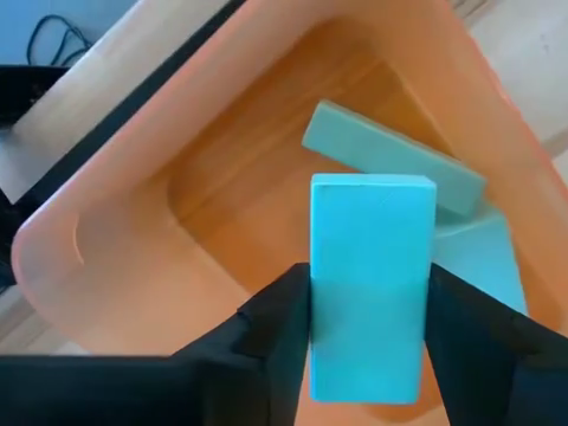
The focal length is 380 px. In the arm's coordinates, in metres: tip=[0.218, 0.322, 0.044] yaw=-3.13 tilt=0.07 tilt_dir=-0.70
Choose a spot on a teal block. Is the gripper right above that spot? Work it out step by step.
Teal block: at (372, 285)
Spot straight below the gripper: (369, 283)
Offset right in the image ≈ 0.000 m
Offset up in the image ≈ 0.006 m
Image right, in the arm's axes = (cos(yaw), sin(yaw)) = (cos(-3.13), sin(-3.13)) = (-1.000, -0.012)
Image up, in the arm's axes = (-sin(yaw), cos(yaw)) = (0.012, -1.000)
Move = offset right × image right + offset up × image up = 0.000 × (-1.000, -0.012) + 0.006 × (0.012, -1.000) = (0.000, -0.006) m
New position = tip + move = (0.218, 0.322) + (0.000, -0.006) = (0.218, 0.316) m
Length of the move = √(0.000² + (-0.006)²) = 0.006 m
Lined up (within 0.02 m)? 0.006 < 0.02, so yes
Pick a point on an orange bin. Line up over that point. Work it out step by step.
Orange bin: at (107, 212)
Spot straight below the gripper: (369, 283)
Offset right in the image ≈ -0.089 m
Offset up in the image ≈ 0.014 m
Image right, in the arm's axes = (cos(yaw), sin(yaw)) = (cos(-3.13), sin(-3.13)) = (-1.000, -0.012)
Image up, in the arm's axes = (-sin(yaw), cos(yaw)) = (0.012, -1.000)
Move = offset right × image right + offset up × image up = -0.089 × (-1.000, -0.012) + 0.014 × (0.012, -1.000) = (0.089, -0.013) m
New position = tip + move = (0.218, 0.322) + (0.089, -0.013) = (0.307, 0.309) m
Length of the move = √(0.089² + (-0.013)²) = 0.090 m
Lined up to begin with (within 0.02 m)? 0.090 ≥ 0.02, so no
